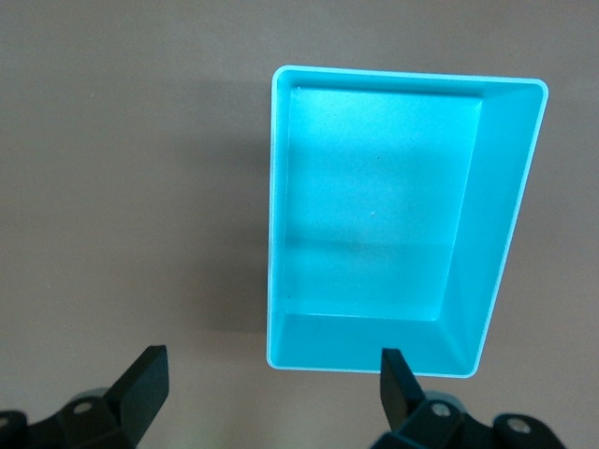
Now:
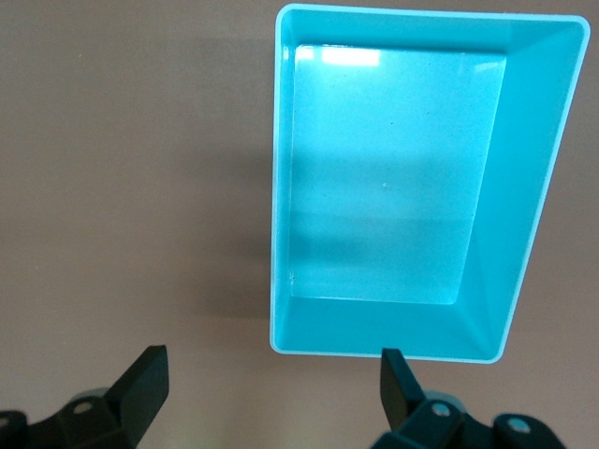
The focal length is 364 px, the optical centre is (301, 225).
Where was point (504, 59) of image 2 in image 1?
[479, 102]
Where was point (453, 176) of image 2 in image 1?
[435, 204]
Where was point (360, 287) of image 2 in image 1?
[350, 305]
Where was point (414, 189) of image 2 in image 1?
[399, 216]
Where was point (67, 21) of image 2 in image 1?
[80, 65]
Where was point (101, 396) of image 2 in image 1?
on the gripper
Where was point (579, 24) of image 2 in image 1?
[539, 86]
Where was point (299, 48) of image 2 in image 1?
[293, 90]
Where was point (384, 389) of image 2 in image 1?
on the gripper
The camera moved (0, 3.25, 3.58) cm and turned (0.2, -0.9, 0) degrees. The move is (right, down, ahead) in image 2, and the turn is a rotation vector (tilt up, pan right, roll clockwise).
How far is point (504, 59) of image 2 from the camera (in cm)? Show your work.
Match in image 1: (479, 102)
Lens distortion: small
With the camera's turn undone = (479, 102) rotated by (-0.2, 0.9, 0) degrees = (486, 102)
Shift in y = 102 - 59 = 43 px
Pixels from centre = 102 - 225 = -123 px
Depth = (focal length * move down - pixels from centre * move ahead) / shift = (364 * 3.25 - (-123) * 3.58) / 43 = (1183 - (-440.34)) / 43 = 1623.34 / 43 = 37.8 cm
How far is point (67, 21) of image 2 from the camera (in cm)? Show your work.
Match in image 1: (80, 65)
Lens distortion: small
With the camera's turn undone = (80, 65) rotated by (-0.2, 0.9, 0) degrees = (88, 68)
Shift in y = 68 - 21 = 47 px
Pixels from centre = 68 - 225 = -157 px
Depth = (focal length * move down - pixels from centre * move ahead) / shift = (364 * 3.25 - (-157) * 3.58) / 47 = (1183 - (-562.06)) / 47 = 1745.06 / 47 = 37.1 cm
